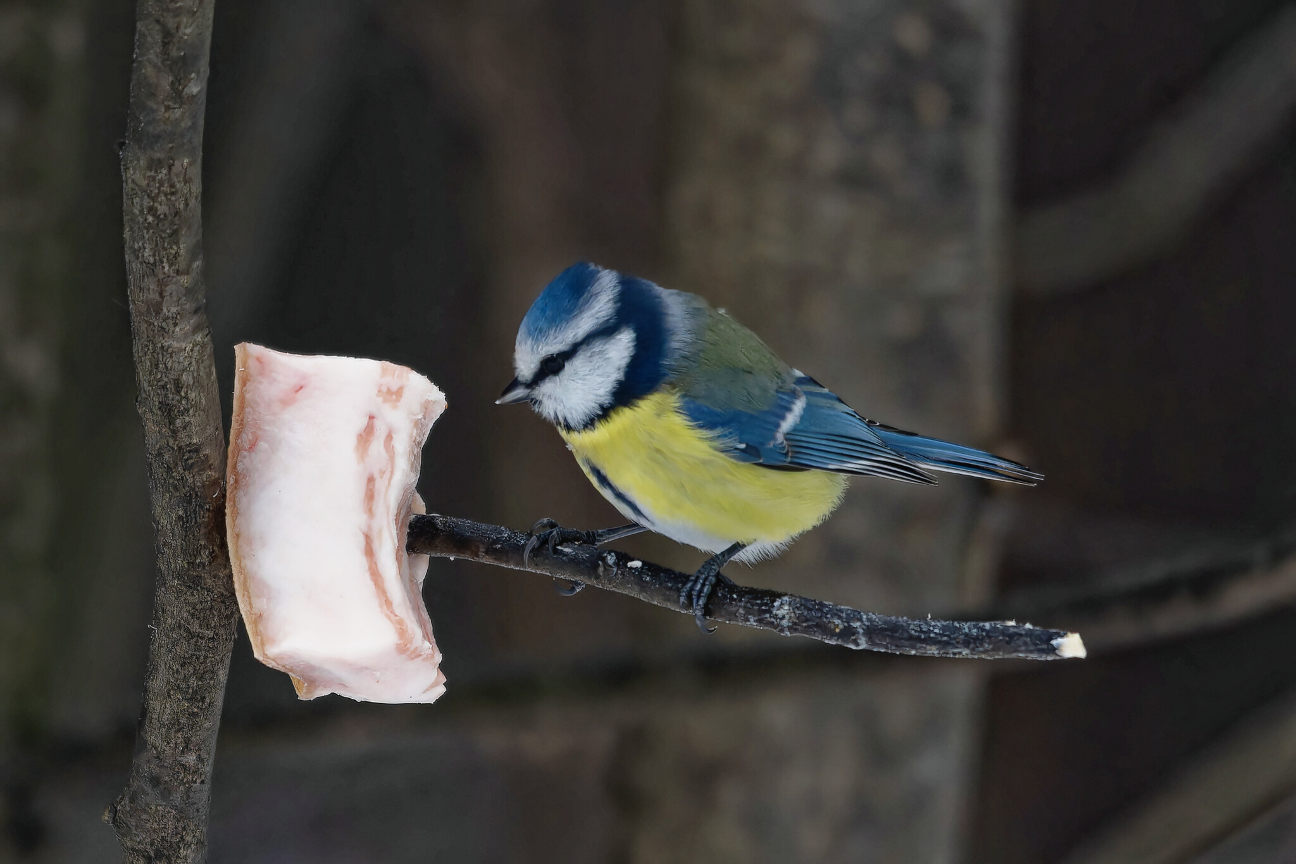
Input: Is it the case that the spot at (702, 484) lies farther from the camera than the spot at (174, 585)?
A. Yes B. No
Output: A
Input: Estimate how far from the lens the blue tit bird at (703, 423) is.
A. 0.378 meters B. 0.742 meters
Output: A
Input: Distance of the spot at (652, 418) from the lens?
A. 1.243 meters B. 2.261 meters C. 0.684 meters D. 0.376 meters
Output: D
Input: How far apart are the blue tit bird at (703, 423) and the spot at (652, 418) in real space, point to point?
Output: 0.012 meters
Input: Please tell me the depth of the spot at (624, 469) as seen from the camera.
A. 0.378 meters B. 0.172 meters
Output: A
